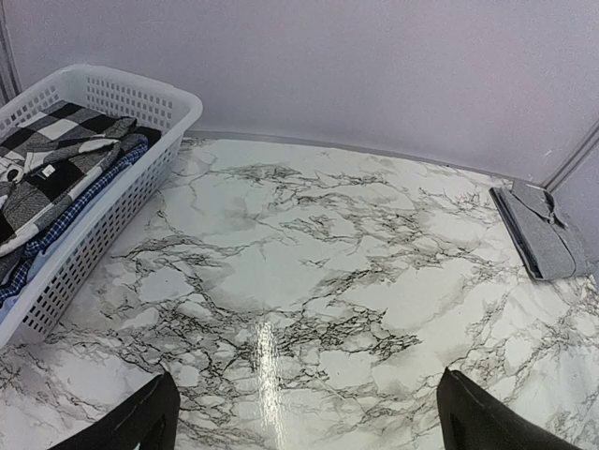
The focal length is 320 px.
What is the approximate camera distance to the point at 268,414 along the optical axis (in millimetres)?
256

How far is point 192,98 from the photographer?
331 mm

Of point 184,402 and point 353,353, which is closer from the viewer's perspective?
point 184,402

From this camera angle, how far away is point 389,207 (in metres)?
0.453

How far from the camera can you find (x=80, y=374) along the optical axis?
0.226 metres

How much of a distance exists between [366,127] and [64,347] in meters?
0.526

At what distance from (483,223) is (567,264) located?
7.79 inches

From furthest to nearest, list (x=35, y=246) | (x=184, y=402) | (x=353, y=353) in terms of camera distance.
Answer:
(x=353, y=353) → (x=184, y=402) → (x=35, y=246)

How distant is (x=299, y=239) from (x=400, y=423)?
0.785 ft

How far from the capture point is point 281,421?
254mm

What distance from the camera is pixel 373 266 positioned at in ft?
1.259

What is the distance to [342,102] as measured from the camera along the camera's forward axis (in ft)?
1.521

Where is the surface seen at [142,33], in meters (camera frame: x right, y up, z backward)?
(-0.216, 0.262, -0.325)

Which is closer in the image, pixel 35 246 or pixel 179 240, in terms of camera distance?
pixel 35 246

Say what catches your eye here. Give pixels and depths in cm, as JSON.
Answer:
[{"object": "white basket", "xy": [141, 187], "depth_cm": 30.6}, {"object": "check shirt", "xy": [56, 155], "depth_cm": 22.1}, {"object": "table", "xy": [328, 254], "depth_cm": 37.8}]

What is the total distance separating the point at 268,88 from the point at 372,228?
250mm

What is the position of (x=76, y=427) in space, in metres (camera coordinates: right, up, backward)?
(-0.209, -0.179, -0.196)

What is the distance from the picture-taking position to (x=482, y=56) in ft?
1.316
